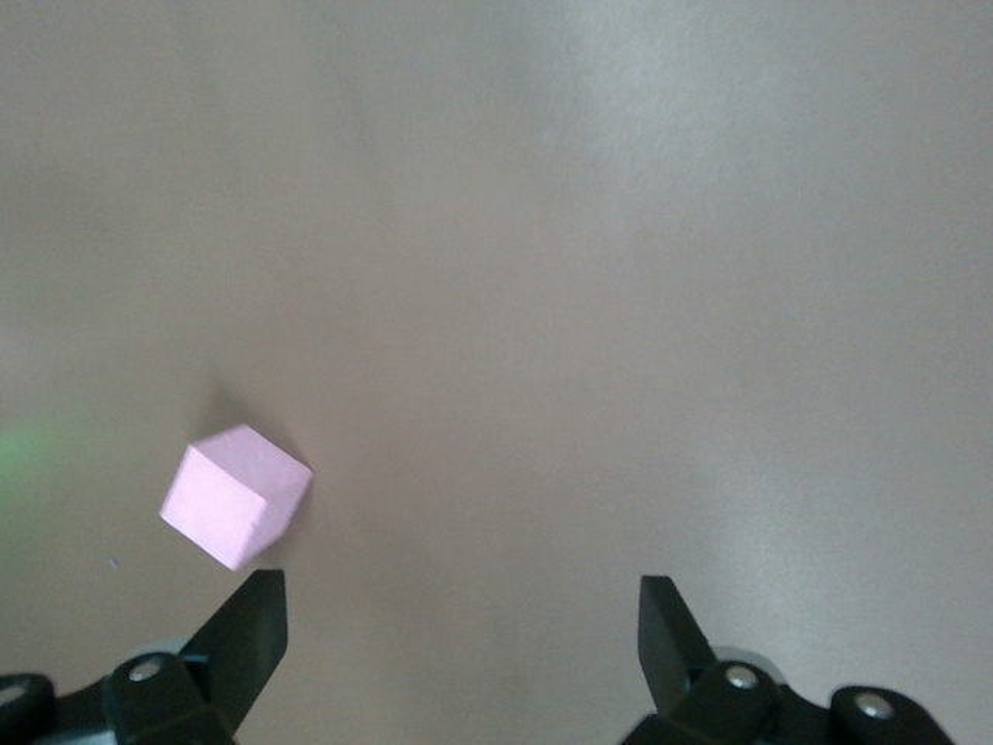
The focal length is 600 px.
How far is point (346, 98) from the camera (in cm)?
38.6
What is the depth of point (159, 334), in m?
0.447
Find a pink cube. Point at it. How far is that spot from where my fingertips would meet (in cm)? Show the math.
Where the fingertips would meet: at (463, 606), depth ≈ 16.4 cm
Pink cube: at (236, 492), depth ≈ 38.5 cm
Forward = object depth - fingertip depth = 38.5 - 16.4 = 22.1 cm
Right of the fingertips ≈ -16.0 cm
Down from the fingertips ≈ 1.1 cm
Straight-line distance = sqrt(forward^2 + right^2 + down^2) = sqrt(22.1^2 + (-16.0)^2 + 1.1^2) = 27.3 cm
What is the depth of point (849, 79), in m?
0.325
